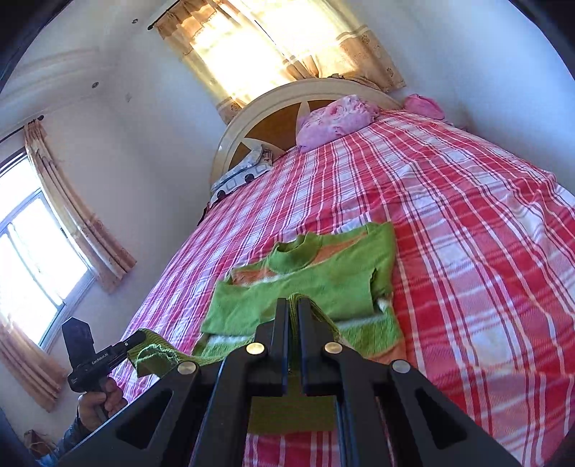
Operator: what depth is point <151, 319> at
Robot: Approx. 681 mm
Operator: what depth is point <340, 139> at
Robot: Approx. 1130 mm
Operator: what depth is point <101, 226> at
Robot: Approx. 1301 mm
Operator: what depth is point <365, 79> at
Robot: Approx. 1232 mm
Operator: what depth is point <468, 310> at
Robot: Approx. 176 mm
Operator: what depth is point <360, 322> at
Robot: Approx. 255 mm
